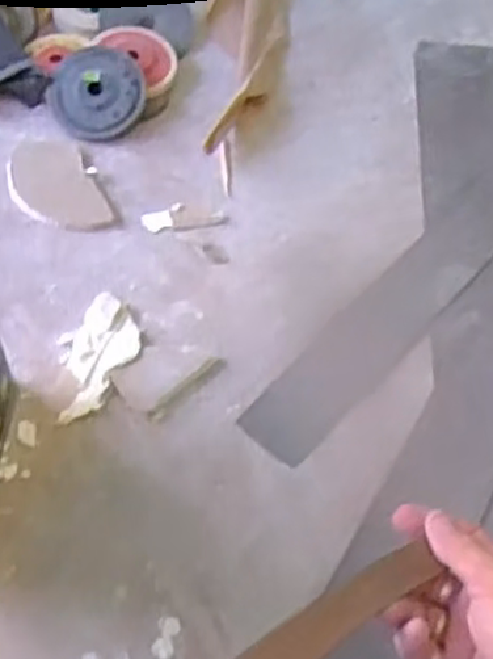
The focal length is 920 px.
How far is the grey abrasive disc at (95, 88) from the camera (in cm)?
94.6
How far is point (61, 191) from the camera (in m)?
0.893
